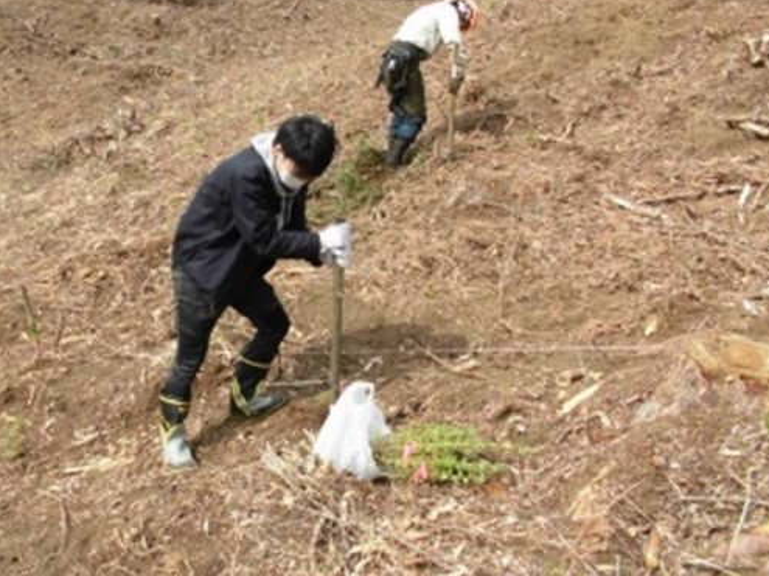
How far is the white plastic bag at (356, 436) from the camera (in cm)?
336.1
